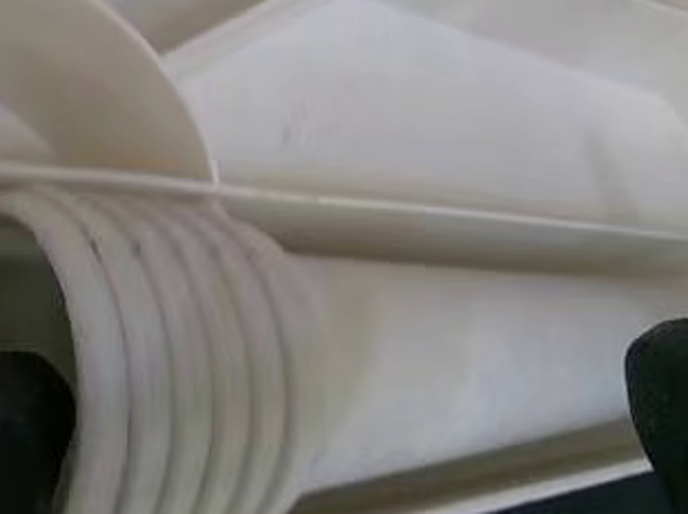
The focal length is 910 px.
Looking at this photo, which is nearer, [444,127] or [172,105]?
[172,105]

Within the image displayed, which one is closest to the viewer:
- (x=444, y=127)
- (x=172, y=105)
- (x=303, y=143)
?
(x=172, y=105)

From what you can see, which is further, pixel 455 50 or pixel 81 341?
pixel 455 50

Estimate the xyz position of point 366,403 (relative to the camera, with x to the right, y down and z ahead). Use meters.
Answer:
(0.003, 0.022, 0.137)

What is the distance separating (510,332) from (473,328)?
1.2 centimetres

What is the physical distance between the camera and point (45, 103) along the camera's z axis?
137mm

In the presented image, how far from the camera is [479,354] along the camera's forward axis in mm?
161

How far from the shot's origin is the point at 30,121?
13.8 centimetres

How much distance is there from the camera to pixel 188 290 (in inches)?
4.29

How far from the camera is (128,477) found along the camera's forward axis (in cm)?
9.8

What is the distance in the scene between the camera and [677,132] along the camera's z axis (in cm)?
34.0

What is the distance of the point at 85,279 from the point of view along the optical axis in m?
0.099

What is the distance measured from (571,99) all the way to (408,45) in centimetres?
8.1

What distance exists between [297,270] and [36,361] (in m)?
0.042

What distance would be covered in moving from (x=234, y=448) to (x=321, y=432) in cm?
1.6

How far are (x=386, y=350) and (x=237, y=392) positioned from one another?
0.132 feet

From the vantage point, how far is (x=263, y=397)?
0.366 feet

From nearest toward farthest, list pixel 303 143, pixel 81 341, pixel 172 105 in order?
pixel 81 341
pixel 172 105
pixel 303 143

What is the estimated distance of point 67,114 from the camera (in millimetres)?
137

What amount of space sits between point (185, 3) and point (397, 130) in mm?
60

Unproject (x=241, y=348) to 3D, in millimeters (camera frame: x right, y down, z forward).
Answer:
(-13, 11, 111)

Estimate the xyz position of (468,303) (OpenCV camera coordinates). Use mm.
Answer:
(22, 9, 166)
